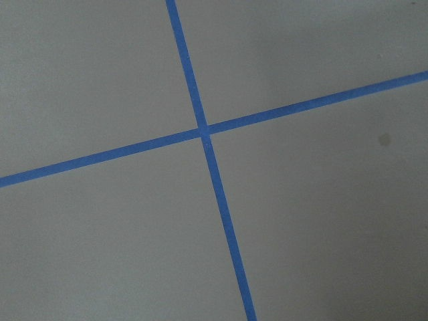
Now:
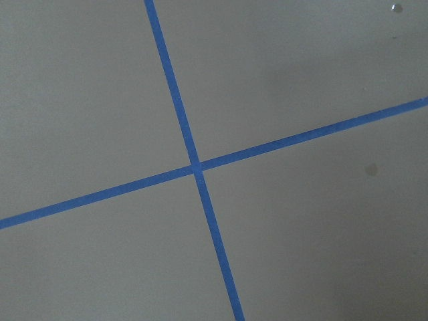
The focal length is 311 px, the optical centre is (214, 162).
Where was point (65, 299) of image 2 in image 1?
[64, 261]
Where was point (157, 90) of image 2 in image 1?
[165, 49]
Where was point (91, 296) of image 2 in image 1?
[91, 259]
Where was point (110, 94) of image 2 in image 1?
[116, 51]
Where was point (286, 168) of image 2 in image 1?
[296, 135]
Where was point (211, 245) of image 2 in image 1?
[216, 211]
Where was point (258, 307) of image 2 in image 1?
[262, 276]
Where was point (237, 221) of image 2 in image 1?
[244, 188]
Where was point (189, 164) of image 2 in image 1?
[196, 127]
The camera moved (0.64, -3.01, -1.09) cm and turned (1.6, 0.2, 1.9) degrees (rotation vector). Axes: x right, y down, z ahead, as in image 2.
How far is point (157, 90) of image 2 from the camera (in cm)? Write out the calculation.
Same point in image 1: (165, 49)
Lens distortion: small
With the camera's turn undone = (165, 49) rotated by (-1.6, -0.2, -1.9) degrees = (161, 60)
Shift in y = 60 − 90 = -30 px
Pixels from centre = 60 − 162 = -102 px
Depth = (focal length × move down − pixels from centre × move ahead) / shift = (311 × (-3.01) − (-102) × (-1.09)) / (-30) = (-936.11 − 111.18) / (-30) = -1047.29 / (-30) = 34.9 cm
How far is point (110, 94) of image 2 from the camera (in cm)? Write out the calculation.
Same point in image 1: (116, 51)
Lens distortion: small
With the camera's turn undone = (116, 51) rotated by (-1.6, -0.2, -1.9) degrees = (112, 64)
Shift in y = 64 − 94 = -30 px
Pixels from centre = 64 − 162 = -98 px
Depth = (focal length × move down − pixels from centre × move ahead) / shift = (311 × (-3.01) − (-98) × (-1.09)) / (-30) = (-936.11 − 106.82) / (-30) = -1042.93 / (-30) = 34.8 cm
